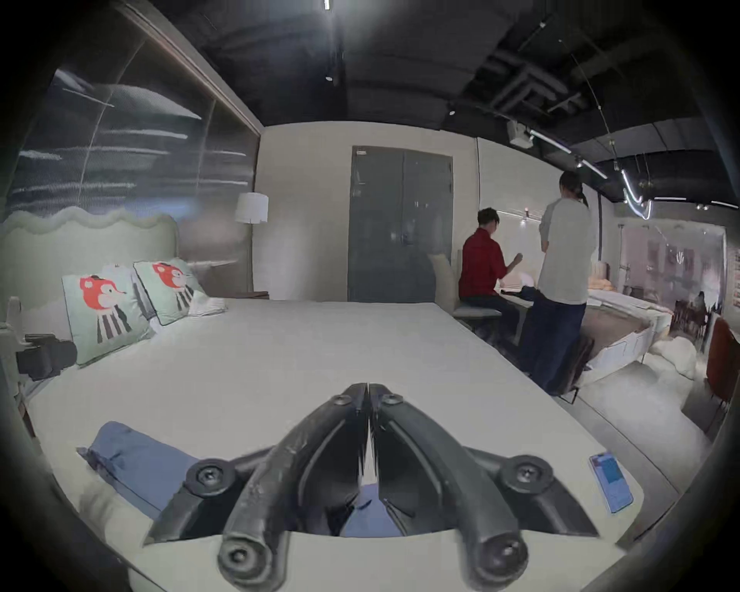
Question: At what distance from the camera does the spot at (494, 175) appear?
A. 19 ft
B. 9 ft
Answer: B

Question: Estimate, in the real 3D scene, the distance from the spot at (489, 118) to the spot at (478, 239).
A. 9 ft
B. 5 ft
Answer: A

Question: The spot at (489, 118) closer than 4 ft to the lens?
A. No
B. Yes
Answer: A

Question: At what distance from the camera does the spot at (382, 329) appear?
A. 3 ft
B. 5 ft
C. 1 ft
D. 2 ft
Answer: A

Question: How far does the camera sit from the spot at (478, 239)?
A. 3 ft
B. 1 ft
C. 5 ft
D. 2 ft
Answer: C

